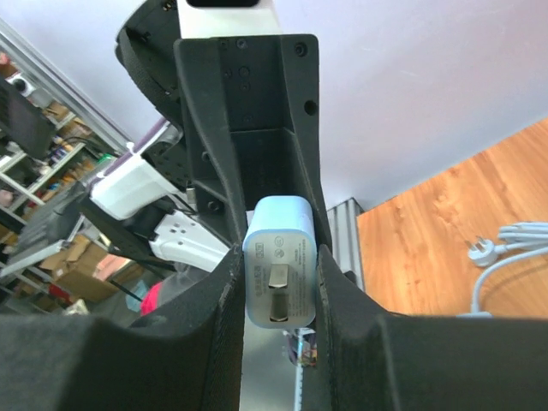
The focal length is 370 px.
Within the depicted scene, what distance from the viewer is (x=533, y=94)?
613 mm

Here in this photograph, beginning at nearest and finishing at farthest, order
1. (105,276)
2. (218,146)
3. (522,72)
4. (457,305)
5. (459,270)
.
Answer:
(218,146), (457,305), (459,270), (522,72), (105,276)

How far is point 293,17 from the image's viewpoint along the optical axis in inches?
23.60

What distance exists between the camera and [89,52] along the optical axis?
657 mm

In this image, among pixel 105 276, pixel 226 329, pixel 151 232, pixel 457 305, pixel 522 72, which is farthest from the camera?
pixel 105 276

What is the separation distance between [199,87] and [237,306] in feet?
0.404

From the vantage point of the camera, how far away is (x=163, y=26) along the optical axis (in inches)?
9.80

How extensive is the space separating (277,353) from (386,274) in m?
0.229

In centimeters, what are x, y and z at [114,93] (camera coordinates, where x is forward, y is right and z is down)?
(69.7, -29.3, -20.6)

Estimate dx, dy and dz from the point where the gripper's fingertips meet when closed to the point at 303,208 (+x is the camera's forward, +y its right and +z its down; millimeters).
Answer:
(6, 8, -17)

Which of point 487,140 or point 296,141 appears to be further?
point 487,140

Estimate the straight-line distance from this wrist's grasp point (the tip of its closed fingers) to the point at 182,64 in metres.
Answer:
0.106

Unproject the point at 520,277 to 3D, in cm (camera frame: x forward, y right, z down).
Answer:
(43.4, 30.6, 9.0)

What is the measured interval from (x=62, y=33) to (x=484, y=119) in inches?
29.88

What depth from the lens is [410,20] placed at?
0.576 m

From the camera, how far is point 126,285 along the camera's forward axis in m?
3.215

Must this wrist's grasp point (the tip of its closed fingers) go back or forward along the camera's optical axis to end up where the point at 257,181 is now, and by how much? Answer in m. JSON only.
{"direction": "forward", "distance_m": 0.066}

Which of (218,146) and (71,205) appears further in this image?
(71,205)

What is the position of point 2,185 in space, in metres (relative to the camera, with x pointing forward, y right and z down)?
(3.877, -2.723, -0.203)

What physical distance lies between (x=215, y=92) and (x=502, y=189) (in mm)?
523

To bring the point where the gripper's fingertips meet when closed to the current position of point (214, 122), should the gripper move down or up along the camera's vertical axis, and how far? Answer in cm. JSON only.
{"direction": "up", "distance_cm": 6.0}

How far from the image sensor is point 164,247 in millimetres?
542

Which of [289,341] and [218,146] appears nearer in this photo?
[218,146]

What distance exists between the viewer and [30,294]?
15.212 feet

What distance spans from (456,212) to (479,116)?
211mm

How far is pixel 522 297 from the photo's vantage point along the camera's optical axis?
1.368 feet
